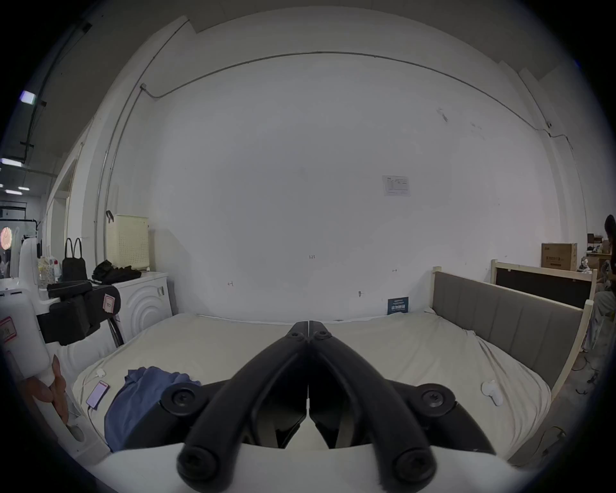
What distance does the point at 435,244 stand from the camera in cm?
122.8

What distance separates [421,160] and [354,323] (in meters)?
1.404

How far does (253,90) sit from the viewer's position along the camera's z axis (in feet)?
4.242

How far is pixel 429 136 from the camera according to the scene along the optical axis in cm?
120.6

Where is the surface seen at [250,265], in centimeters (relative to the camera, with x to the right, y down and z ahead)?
(-43.3, 14.2, 131.8)

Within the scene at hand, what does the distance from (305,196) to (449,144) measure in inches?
57.98

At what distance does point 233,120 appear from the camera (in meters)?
1.311

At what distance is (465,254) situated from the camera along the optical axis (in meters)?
1.203

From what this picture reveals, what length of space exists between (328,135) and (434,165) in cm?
94.3

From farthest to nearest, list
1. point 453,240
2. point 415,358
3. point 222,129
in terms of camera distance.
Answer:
point 222,129, point 453,240, point 415,358

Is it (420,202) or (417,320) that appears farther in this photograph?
(420,202)

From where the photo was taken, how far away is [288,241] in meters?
1.298

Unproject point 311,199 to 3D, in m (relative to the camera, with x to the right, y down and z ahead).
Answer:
(0.023, -0.339, 1.283)

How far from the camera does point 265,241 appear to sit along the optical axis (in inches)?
51.49

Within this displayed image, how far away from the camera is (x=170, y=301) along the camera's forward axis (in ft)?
4.481

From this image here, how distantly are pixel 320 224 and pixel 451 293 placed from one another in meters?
1.028

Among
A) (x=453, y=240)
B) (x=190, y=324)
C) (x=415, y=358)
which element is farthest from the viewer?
(x=453, y=240)

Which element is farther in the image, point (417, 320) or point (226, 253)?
point (226, 253)

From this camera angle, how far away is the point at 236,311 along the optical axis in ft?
4.364

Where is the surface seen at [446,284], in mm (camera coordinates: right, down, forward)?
(941, 257, 990)

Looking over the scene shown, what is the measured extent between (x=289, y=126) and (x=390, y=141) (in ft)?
2.753

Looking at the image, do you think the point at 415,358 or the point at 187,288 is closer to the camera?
the point at 415,358

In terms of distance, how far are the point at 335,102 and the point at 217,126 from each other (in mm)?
1090
